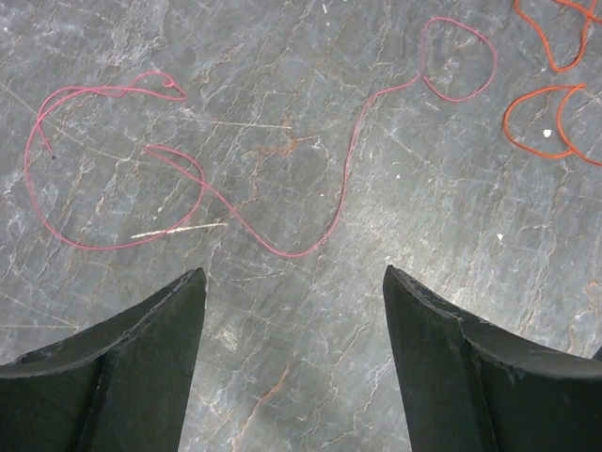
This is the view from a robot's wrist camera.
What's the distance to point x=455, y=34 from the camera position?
Somewhere near 33.6 centimeters.
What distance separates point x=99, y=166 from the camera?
The depth is 29.8 centimeters.
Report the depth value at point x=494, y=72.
About 33.8 centimeters from the camera.
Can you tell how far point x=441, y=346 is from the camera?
Roughly 9.1 centimeters.
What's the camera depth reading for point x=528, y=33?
The depth is 34.4 centimeters.
